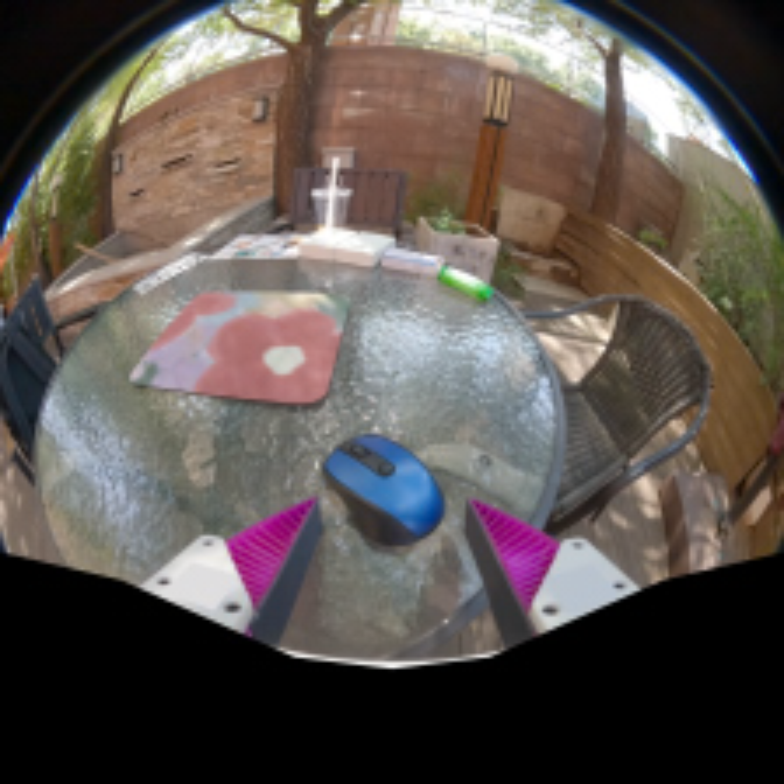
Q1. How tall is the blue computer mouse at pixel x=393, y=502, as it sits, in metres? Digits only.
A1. 0.026

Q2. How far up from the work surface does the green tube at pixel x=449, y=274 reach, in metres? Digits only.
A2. 0.024

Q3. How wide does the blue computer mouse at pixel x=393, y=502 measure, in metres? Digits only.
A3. 0.058

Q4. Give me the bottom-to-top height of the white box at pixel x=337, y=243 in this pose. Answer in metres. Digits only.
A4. 0.033

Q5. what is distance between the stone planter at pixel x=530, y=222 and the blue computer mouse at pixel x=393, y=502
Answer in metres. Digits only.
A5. 3.711

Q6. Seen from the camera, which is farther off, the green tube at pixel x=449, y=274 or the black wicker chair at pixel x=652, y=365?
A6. black wicker chair

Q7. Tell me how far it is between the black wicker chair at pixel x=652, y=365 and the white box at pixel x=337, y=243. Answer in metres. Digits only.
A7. 0.877

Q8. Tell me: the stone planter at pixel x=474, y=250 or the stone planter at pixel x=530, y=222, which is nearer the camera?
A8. stone planter at pixel x=474, y=250

